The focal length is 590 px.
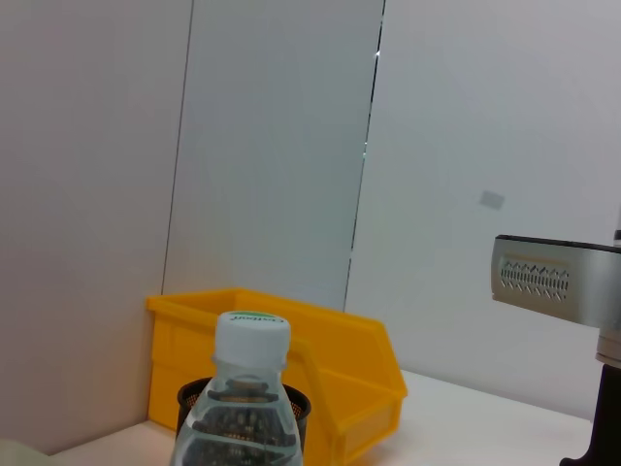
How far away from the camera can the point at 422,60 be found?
2.812 ft

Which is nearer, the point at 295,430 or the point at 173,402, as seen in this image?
the point at 295,430

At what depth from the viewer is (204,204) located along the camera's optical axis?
1.977ft

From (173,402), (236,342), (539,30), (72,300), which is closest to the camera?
(236,342)

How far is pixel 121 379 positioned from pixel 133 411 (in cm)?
3.9

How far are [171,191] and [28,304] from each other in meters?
0.17

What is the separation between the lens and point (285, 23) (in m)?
0.69

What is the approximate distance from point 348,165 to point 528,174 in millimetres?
246

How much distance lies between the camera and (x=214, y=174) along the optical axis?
2.006ft

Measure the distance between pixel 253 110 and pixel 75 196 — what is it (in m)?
0.25

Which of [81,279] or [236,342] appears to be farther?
[81,279]

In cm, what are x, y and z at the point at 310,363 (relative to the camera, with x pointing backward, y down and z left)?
(-46.3, 10.0, -0.5)

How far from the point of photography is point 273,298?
0.64m

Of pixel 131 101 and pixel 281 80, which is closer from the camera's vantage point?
pixel 131 101

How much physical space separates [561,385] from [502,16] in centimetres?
49.7

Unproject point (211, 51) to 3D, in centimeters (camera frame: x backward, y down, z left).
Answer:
(-58.4, -18.1, 9.1)

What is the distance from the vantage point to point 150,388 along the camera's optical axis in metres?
0.57

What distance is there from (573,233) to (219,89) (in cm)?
48.5

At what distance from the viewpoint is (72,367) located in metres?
0.49

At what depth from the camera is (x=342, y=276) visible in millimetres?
904

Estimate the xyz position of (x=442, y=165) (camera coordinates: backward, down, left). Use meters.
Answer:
(-0.846, -0.100, -0.198)

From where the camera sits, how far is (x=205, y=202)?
0.60 meters

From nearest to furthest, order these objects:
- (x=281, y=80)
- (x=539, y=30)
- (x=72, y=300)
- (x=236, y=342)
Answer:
(x=236, y=342)
(x=72, y=300)
(x=281, y=80)
(x=539, y=30)
